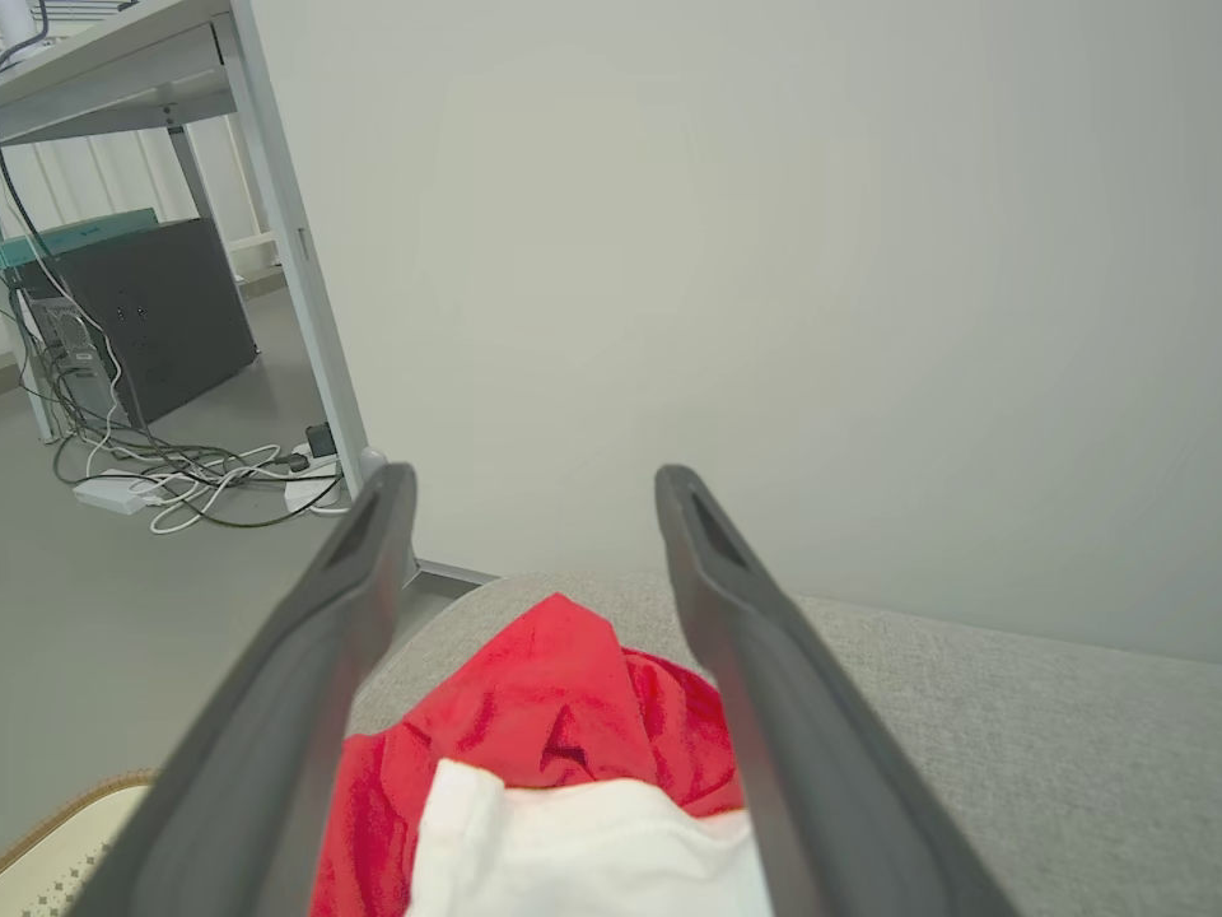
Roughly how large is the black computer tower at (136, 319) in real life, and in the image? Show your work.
Actual size ≈ 44.0 cm
Edges: (110, 238), (166, 411)
Size in pixels = √((166 − 110)² + (411 − 238)²) = 182 px
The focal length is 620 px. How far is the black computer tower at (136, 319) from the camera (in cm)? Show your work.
Depth = focal length × actual size ÷ size in pixels = 620 × 44.0 ÷ 182 = 149.9 cm
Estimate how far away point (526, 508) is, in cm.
70.2
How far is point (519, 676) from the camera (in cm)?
21.0
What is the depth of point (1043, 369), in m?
0.413
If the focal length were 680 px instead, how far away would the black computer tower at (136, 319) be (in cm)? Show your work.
Depth = focal length × actual size ÷ size in pixels = 680 × 44.0 ÷ 182 = 164.4 cm
